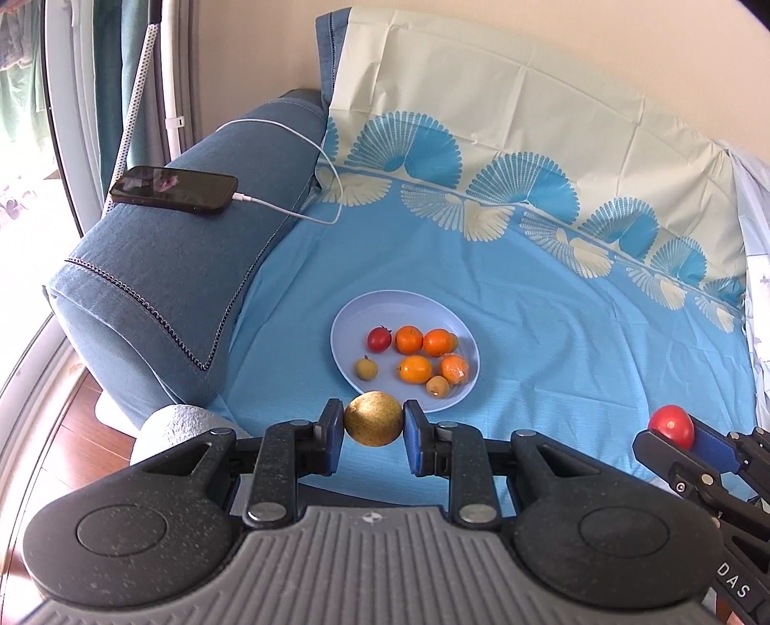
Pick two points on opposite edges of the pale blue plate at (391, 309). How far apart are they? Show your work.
True size: about 19.6 cm
Edge pixels: (332, 325), (478, 371)
Apparent size = sqrt((478 - 332)^2 + (371 - 325)^2) = 153 px
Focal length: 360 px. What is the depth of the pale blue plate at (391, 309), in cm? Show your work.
Distance from the camera = focal length * true size / apparent size = 360 * 19.6 / 153 = 46.1 cm
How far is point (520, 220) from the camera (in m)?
0.732
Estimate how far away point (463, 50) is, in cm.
57.9
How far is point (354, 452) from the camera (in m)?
0.372
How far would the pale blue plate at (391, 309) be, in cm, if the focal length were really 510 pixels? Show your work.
Distance from the camera = focal length * true size / apparent size = 510 * 19.6 / 153 = 65.3 cm
